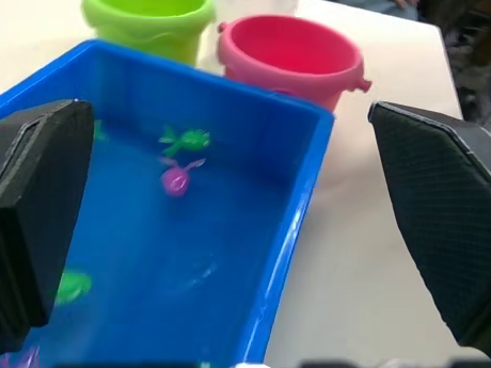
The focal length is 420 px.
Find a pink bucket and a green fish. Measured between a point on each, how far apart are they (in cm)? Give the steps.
Pink bucket: pixel (289, 56), depth ≈ 38.2 cm
Green fish: pixel (194, 139), depth ≈ 32.2 cm
Offset in the image plane ≈ 11.3 cm
Depth offset = 38.2 - 32.2 = 6.0 cm
Total distance = √(offset in the image plane² + depth offset²) = √(11.3² + 6.0²) = 12.8 cm
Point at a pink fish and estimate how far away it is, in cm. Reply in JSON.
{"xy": [175, 178], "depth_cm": 30.0}
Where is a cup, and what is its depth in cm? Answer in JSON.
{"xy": [142, 8], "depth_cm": 41.5}
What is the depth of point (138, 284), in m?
0.233
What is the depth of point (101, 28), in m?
0.340
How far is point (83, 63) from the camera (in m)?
0.316
